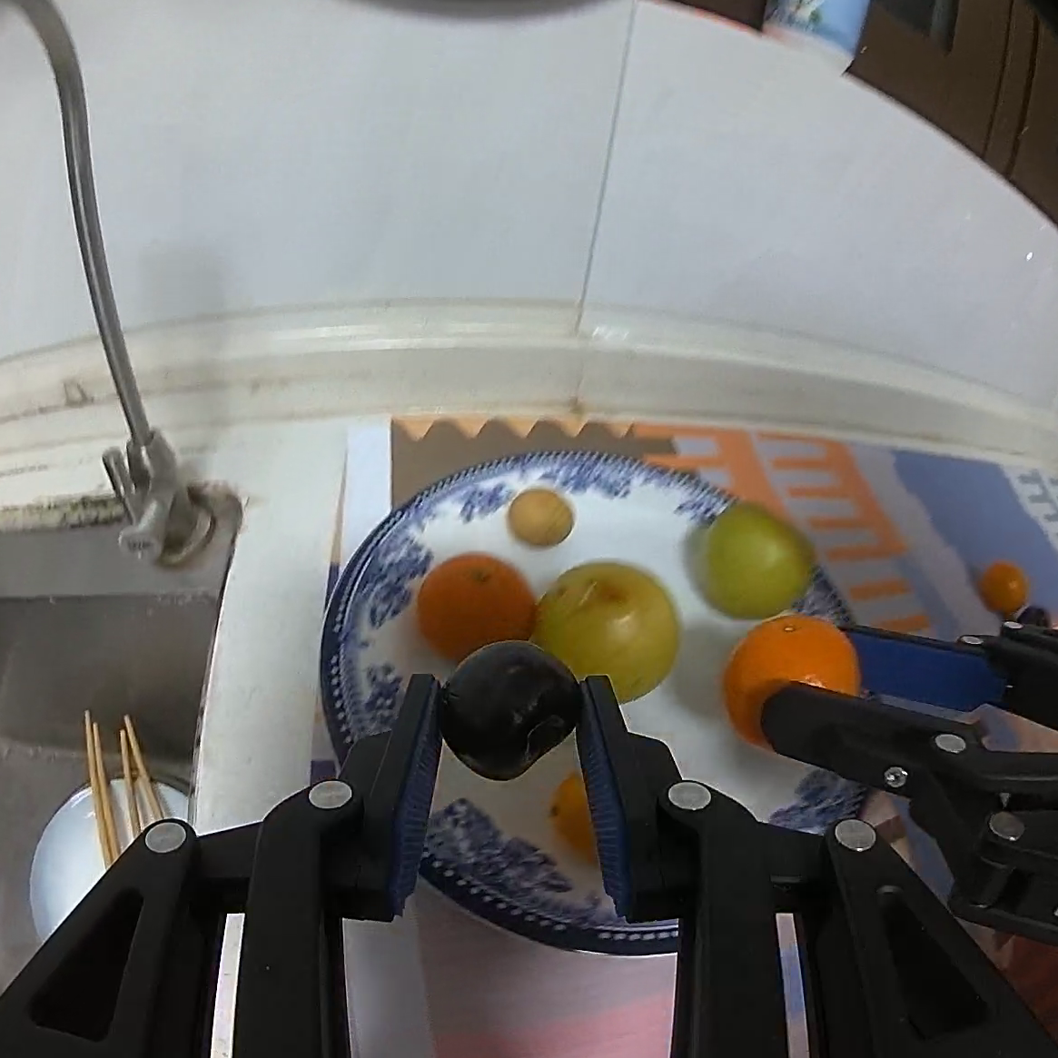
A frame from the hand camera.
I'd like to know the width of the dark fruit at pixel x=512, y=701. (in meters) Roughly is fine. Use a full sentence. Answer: Edge to edge, the dark fruit at pixel x=512, y=701 spans 0.03 m.
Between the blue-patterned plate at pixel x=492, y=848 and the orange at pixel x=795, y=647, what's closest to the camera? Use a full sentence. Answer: Out of the blue-patterned plate at pixel x=492, y=848 and the orange at pixel x=795, y=647, closest to the camera is the orange.
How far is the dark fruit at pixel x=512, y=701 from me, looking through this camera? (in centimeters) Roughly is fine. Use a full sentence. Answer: In camera coordinates, the dark fruit at pixel x=512, y=701 has a depth of 11 cm.
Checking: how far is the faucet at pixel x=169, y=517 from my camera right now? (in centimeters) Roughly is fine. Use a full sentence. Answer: The camera sees the faucet at pixel x=169, y=517 at a depth of 23 cm.
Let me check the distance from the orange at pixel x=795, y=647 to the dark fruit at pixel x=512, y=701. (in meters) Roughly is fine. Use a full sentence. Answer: The distance of the orange at pixel x=795, y=647 from the dark fruit at pixel x=512, y=701 is about 0.07 m.
